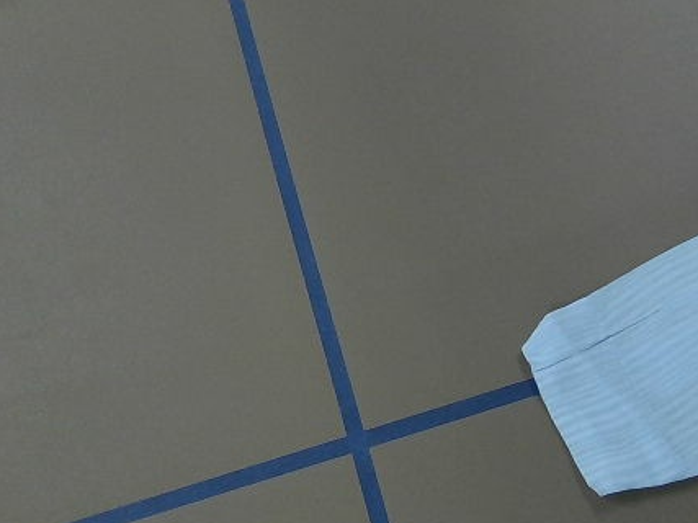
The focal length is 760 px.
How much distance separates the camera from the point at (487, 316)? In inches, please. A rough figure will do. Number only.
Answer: 17
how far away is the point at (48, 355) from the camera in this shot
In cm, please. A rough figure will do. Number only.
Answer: 47
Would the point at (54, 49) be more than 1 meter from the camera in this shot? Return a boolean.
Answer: false
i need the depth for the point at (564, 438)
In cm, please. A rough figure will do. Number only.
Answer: 40
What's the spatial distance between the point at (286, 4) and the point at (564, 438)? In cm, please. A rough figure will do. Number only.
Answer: 34
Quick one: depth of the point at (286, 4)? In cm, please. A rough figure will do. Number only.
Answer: 53
